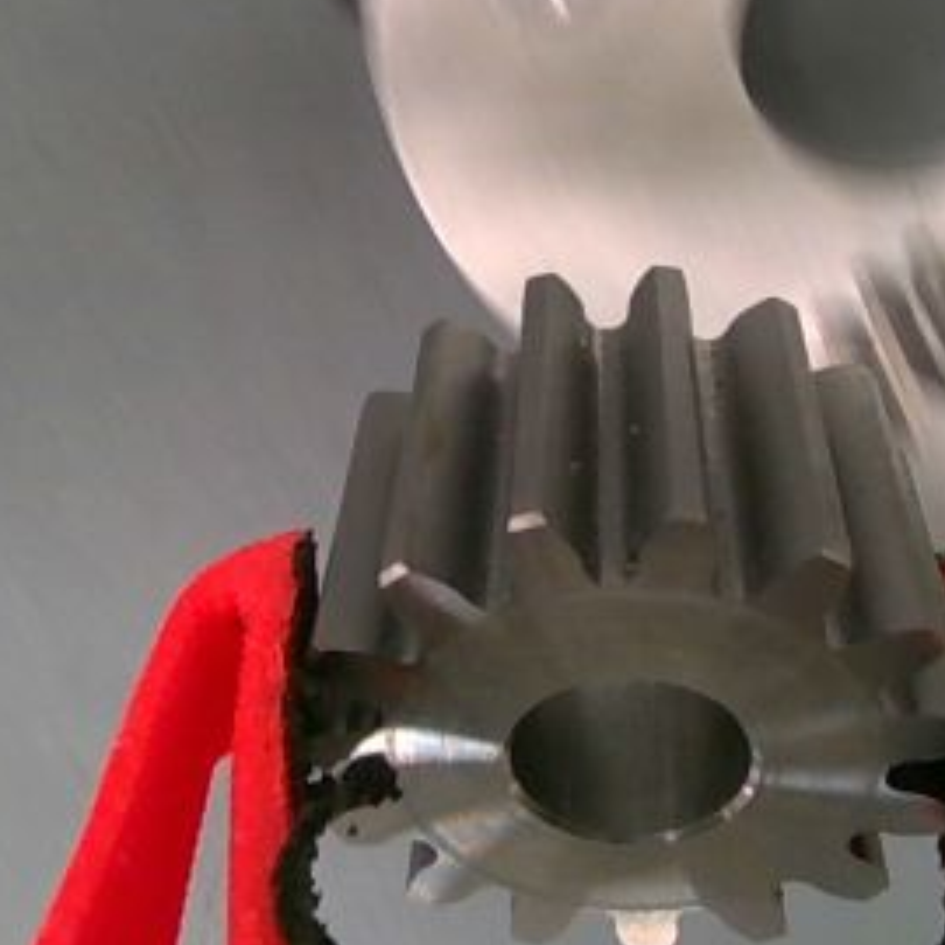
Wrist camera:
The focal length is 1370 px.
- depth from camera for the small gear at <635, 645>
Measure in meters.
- 0.078 m.
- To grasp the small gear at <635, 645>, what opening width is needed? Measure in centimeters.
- 3.6 cm.
